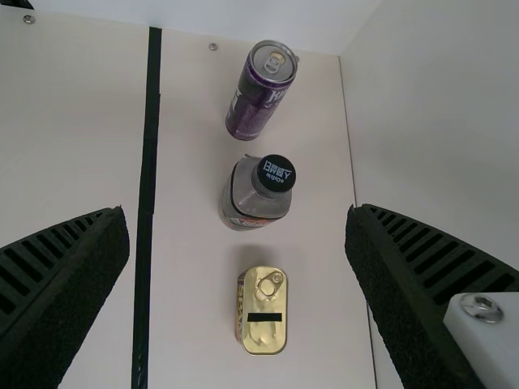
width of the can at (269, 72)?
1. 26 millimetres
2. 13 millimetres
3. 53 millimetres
3
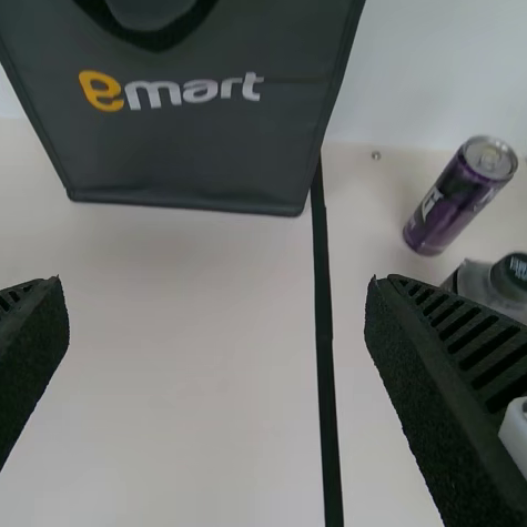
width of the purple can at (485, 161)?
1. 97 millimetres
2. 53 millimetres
2
